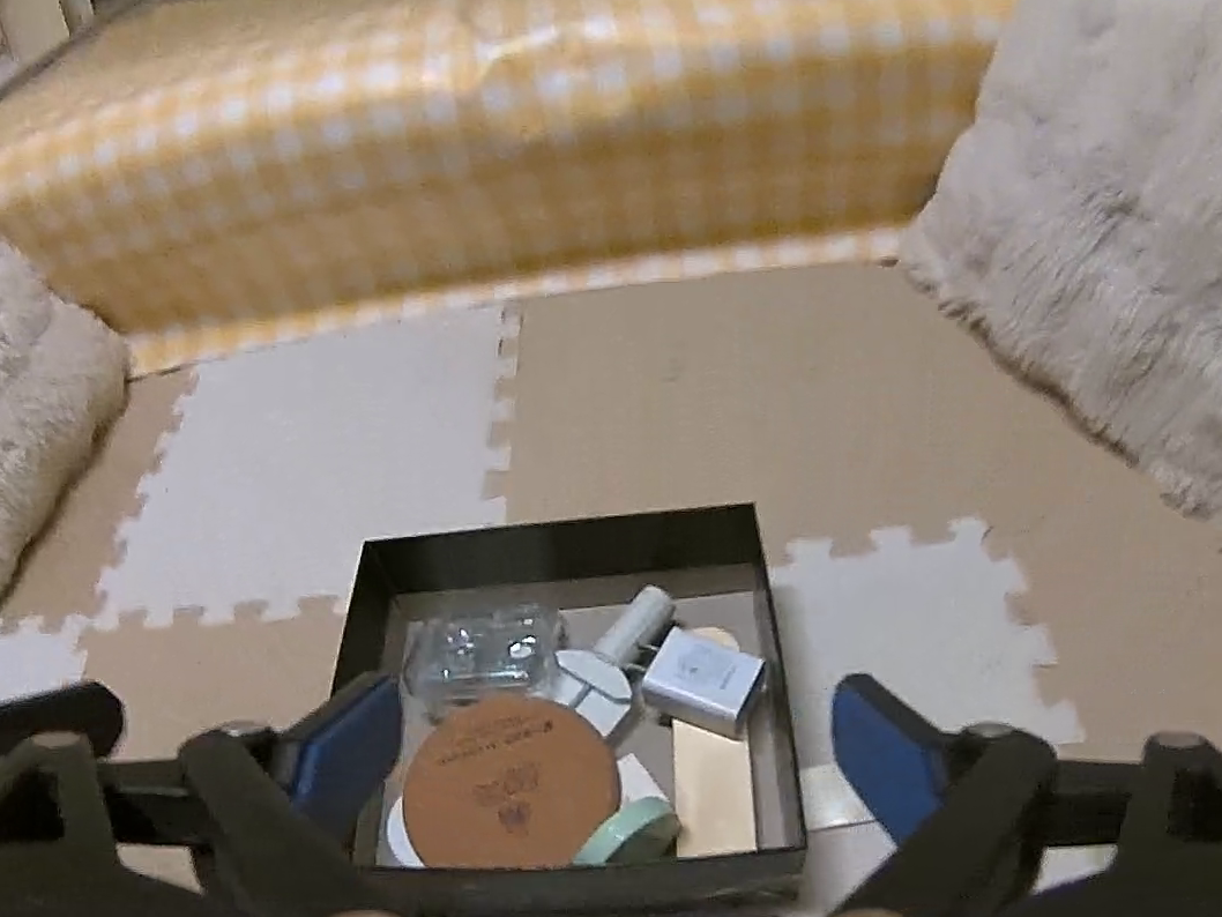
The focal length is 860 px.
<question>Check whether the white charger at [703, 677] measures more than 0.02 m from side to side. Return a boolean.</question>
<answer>True</answer>
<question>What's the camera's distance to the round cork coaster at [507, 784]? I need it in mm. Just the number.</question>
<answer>355</answer>
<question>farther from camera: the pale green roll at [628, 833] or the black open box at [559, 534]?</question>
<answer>black open box</answer>
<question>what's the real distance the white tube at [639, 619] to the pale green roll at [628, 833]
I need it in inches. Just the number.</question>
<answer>4.9</answer>
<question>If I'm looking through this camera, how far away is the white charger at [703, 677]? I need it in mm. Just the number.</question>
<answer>374</answer>
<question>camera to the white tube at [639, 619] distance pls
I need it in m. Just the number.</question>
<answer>0.414</answer>
